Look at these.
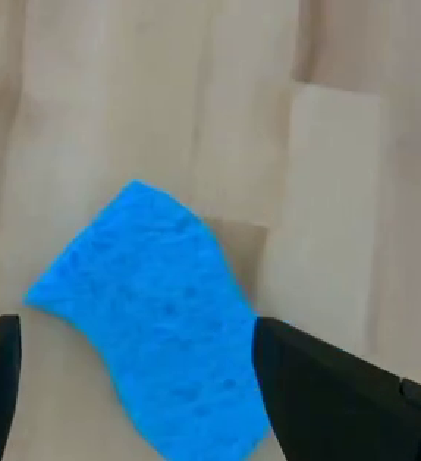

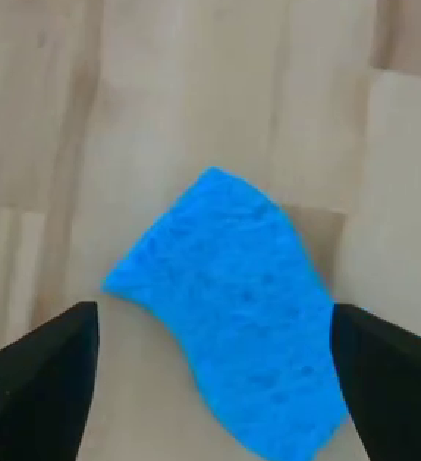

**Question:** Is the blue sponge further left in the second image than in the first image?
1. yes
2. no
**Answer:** 2

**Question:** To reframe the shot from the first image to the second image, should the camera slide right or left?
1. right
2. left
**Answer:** 2

